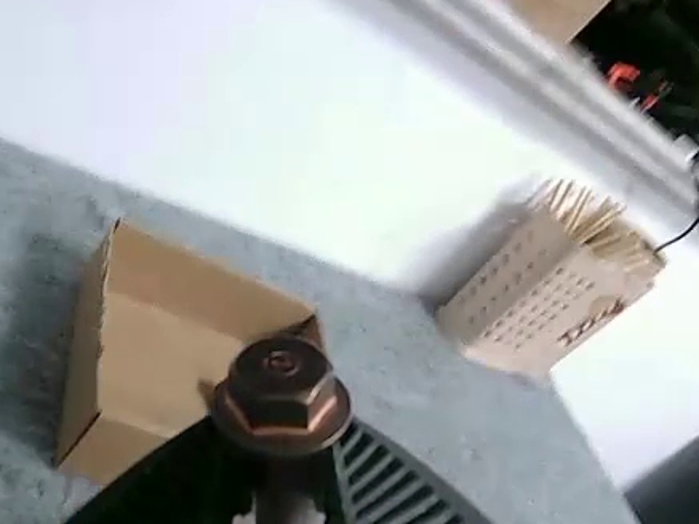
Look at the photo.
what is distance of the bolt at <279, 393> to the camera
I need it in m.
0.106 m
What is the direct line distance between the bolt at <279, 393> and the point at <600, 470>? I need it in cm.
70.7 cm
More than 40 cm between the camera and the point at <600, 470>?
yes
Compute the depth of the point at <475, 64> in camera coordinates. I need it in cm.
58.2 cm
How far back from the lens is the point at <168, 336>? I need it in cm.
46.1 cm
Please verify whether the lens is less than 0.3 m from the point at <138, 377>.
no
